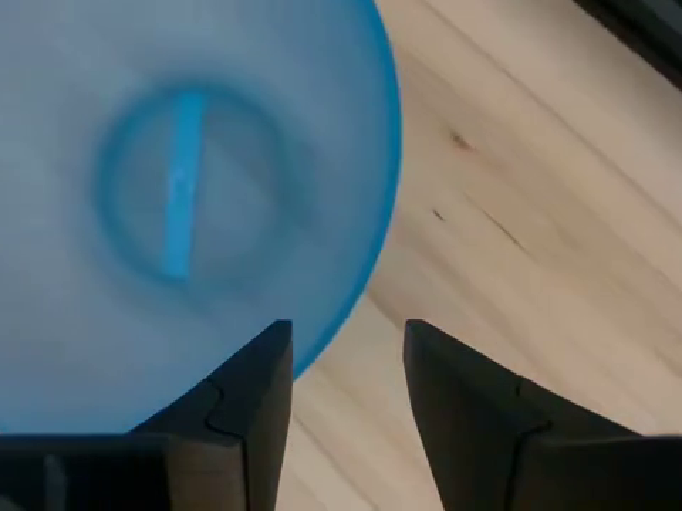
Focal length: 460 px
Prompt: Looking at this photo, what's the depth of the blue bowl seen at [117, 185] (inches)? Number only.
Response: 7.8

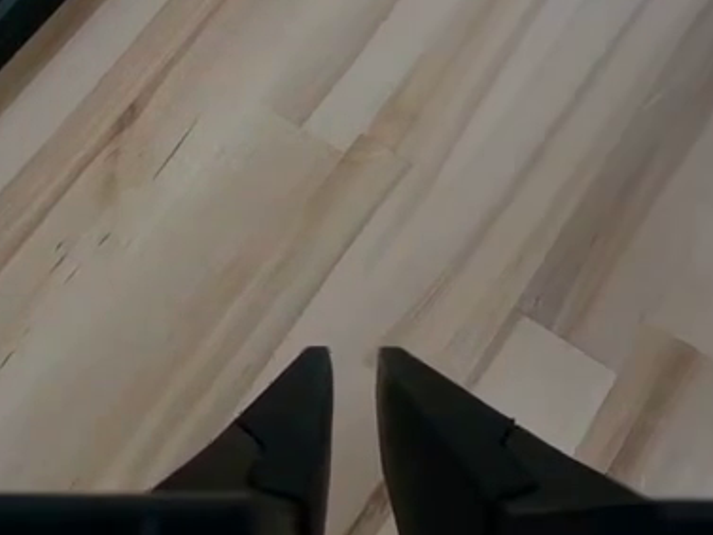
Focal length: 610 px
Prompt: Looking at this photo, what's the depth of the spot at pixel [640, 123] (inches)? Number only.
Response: 10.6

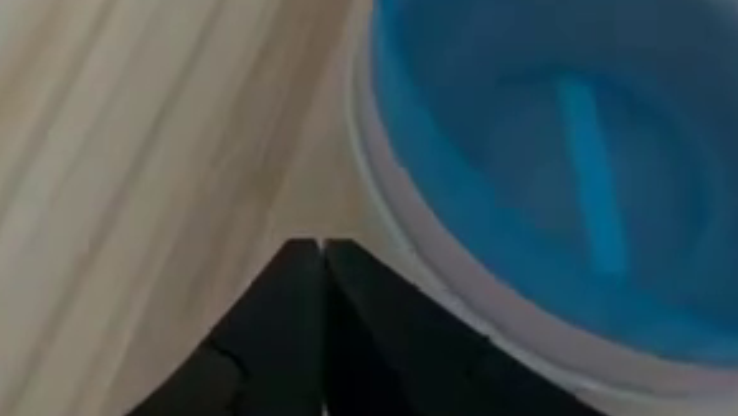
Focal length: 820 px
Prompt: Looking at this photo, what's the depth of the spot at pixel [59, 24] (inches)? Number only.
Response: 11.7

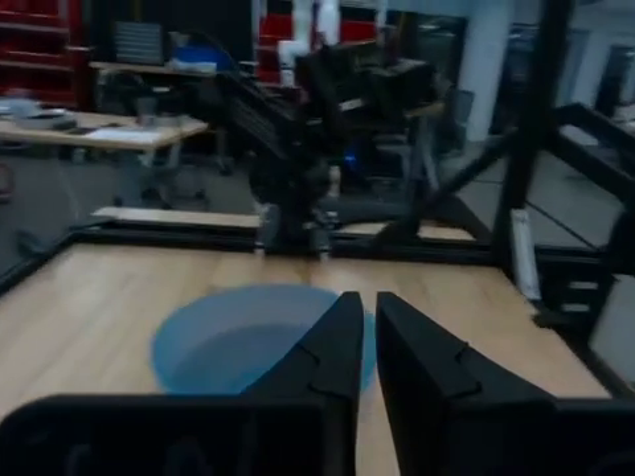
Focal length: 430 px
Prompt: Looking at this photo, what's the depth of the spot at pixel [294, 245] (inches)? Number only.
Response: 28.6

